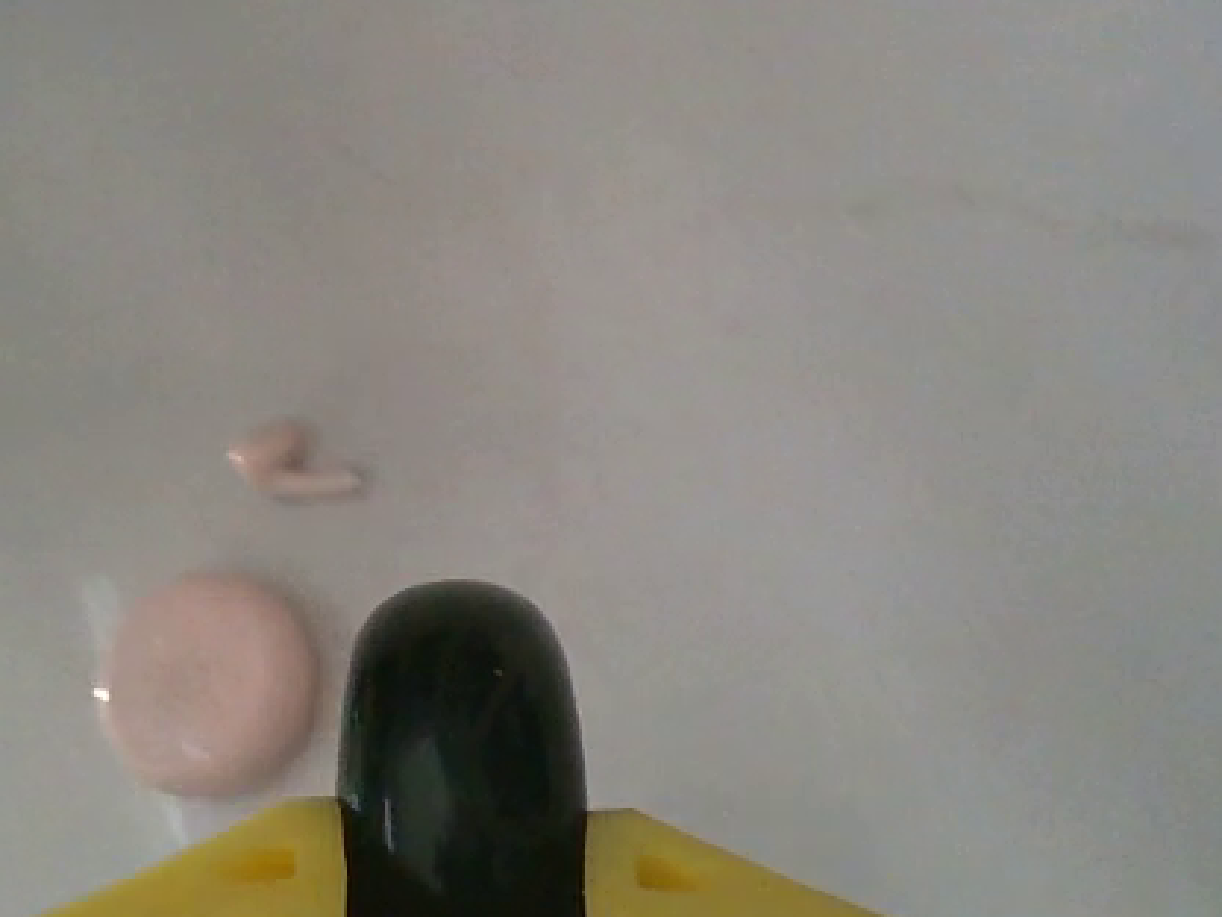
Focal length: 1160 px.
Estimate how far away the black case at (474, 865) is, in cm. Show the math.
Physical size ≈ 1.7 cm
Opposite edges: (348, 865), (583, 865)
Size in pixels = 583 − 348 = 235 px
Distance from the camera = focal length × physical size / size in pixels = 1160 × 1.7 / 235 = 8.4 cm
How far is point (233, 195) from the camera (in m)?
0.313
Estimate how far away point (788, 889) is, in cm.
7.7
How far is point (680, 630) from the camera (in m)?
0.244
